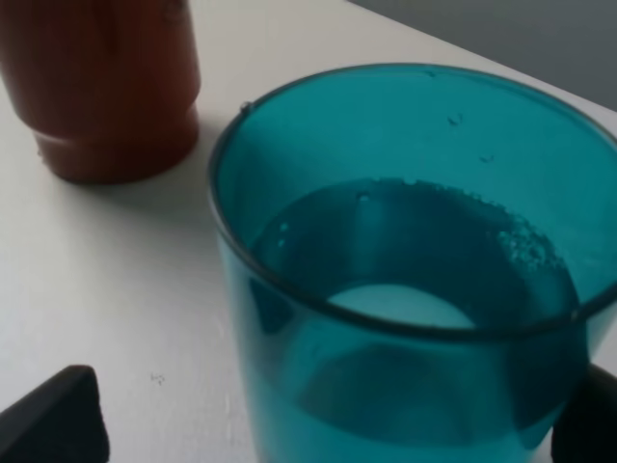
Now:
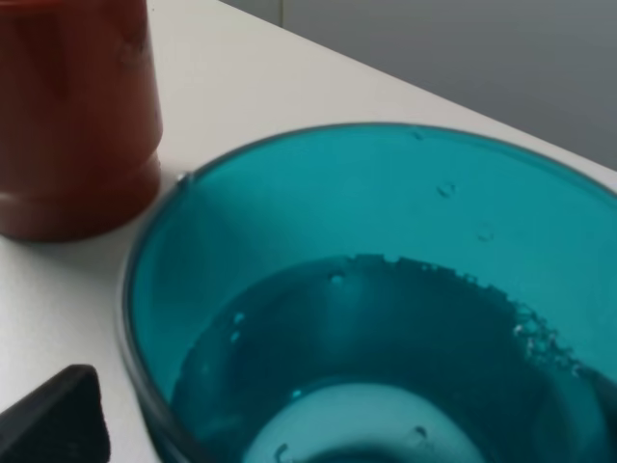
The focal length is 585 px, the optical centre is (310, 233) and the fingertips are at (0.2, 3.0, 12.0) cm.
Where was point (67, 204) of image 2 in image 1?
[118, 149]
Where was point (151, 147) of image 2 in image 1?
[191, 97]
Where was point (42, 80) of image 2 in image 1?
[97, 35]
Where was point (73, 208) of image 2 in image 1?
[124, 153]
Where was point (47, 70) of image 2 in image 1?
[101, 26]
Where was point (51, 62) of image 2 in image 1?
[104, 19]
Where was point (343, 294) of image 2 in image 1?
[369, 211]
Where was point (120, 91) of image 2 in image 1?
[164, 45]
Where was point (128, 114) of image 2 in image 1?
[171, 67]
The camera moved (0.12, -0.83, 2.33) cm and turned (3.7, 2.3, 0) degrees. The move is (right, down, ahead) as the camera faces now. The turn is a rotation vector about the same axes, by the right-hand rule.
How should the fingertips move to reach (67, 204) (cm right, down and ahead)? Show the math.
In image 1: (118, 149)
Lens distortion: small
Without the rotation = (118, 149) rotated by (-3.7, -2.3, 0) degrees = (93, 186)
Disparity in x = 93 - 67 = 26 px
Pixels from centre = 93 - 310 = -217 px
Depth = (focal length · move right - pixels from centre · move ahead) / disparity = (585 · 0.12 - (-217) · 2.33) / 26 = (70.2 - (-505.61)) / 26 = 575.81 / 26 = 22.1 cm
Right of the camera = (x - centre x) · depth / focal length = (67 - 310) · 22.1 / 585 = -9.2 cm
Down from the camera = (y - centre y) · depth / focal length = (204 - 233) · 22.1 / 585 = -1.1 cm
From the fingertips = (right, down, depth) - fingertips = (-9.2, -1.1, 22.1) - (0.2, 3.0, 12.0) = (-9.4, -4.1, 10.1) cm
Is that point where the fingertips would close? no
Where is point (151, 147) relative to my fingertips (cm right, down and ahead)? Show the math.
In image 1: (191, 97)
Lens distortion: small
Without the rotation = (191, 97) rotated by (-3.7, -2.3, 0) degrees = (168, 135)
Disparity in x = 168 - 151 = 17 px
Pixels from centre = 168 - 310 = -142 px
Depth = (focal length · move right - pixels from centre · move ahead) / disparity = (585 · 0.12 - (-142) · 2.33) / 17 = (70.2 - (-330.86)) / 17 = 401.06 / 17 = 23.6 cm
Right of the camera = (x - centre x) · depth / focal length = (151 - 310) · 23.6 / 585 = -6.4 cm
Down from the camera = (y - centre y) · depth / focal length = (147 - 233) · 23.6 / 585 = -3.5 cm
From the fingertips = (right, down, depth) - fingertips = (-6.4, -3.5, 23.6) - (0.2, 3.0, 12.0) = (-6.6, -6.5, 11.6) cm
Is that point where the fingertips would close? no
